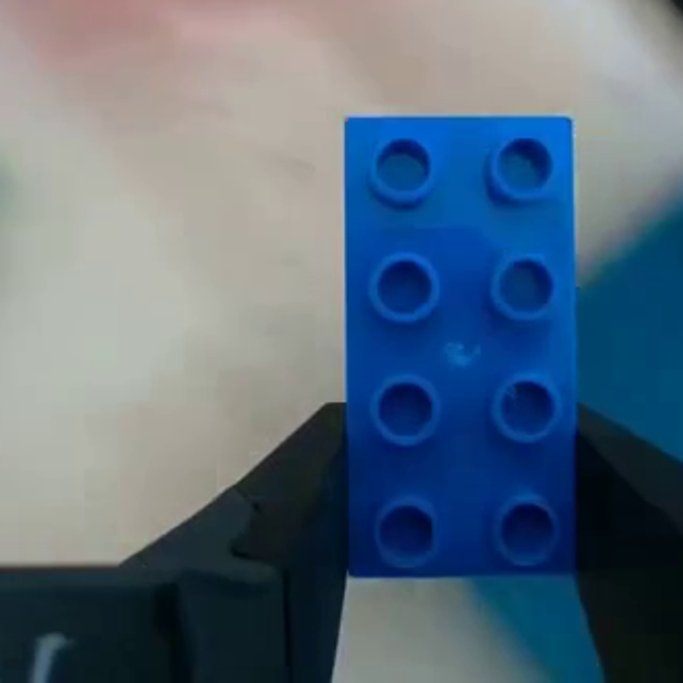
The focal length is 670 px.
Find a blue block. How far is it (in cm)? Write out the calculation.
Pixel: (457, 180)
Endpoints: (459, 117), (462, 573)
Apparent span = √((462 − 459)² + (573 − 117)²) = 456 px
Real span ≈ 6.2 cm
Distance = focal length × real span ÷ apparent span = 670 × 6.2 ÷ 456 = 9.1 cm
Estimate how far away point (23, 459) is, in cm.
17.3
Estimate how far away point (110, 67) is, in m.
0.21
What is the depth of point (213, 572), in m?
0.06
